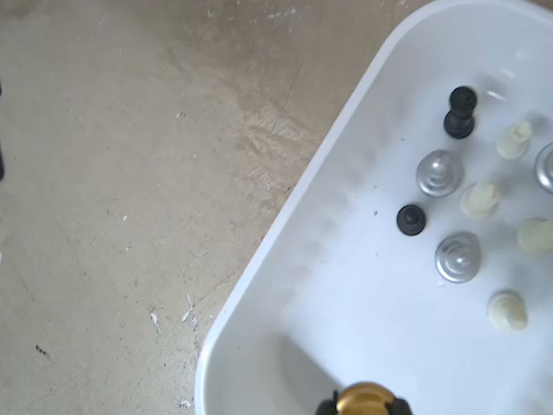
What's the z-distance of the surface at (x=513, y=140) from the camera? About 0.188 m
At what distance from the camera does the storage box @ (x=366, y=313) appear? About 0.224 m
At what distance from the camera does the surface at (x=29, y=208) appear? About 0.327 m
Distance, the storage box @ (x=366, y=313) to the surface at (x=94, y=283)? About 0.191 m
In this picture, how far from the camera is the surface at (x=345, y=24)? About 0.255 m
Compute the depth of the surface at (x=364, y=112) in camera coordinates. About 0.188 m
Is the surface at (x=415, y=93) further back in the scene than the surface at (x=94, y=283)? No
